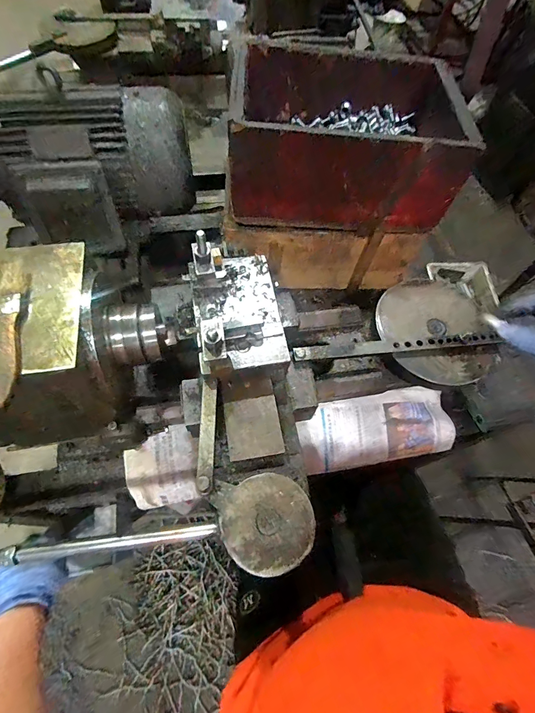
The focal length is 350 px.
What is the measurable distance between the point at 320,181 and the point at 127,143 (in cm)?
29.7

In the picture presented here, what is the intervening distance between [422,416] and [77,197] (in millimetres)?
633

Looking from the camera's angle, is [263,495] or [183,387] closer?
[263,495]

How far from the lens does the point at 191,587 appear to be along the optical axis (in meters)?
1.057

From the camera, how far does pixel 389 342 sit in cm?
51.8

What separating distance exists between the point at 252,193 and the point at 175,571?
3.572 feet

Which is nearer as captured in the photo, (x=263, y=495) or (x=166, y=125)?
(x=263, y=495)

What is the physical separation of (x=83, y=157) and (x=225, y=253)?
243 millimetres

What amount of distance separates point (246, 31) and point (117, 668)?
6.112ft

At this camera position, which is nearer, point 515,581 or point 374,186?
point 374,186

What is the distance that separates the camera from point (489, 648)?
0.253 metres

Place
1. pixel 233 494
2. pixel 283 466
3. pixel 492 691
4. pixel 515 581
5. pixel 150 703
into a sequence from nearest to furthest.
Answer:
1. pixel 492 691
2. pixel 233 494
3. pixel 283 466
4. pixel 150 703
5. pixel 515 581

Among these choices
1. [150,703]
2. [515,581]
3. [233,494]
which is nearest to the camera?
[233,494]

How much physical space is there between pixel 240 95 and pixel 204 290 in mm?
273

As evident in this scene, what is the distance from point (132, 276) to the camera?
0.616 metres

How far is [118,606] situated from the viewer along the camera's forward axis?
1.062 m

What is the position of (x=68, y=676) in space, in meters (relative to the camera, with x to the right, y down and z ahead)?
(-0.546, 0.875, 0.968)

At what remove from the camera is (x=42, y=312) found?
34.2 centimetres

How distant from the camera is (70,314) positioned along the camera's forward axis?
346 millimetres

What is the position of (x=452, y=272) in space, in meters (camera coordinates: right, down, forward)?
(0.393, -0.178, 0.751)

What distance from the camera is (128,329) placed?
389 mm

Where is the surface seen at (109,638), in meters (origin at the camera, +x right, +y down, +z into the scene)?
(-0.457, 0.817, 1.026)

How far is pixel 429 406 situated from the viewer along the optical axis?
62.0 cm
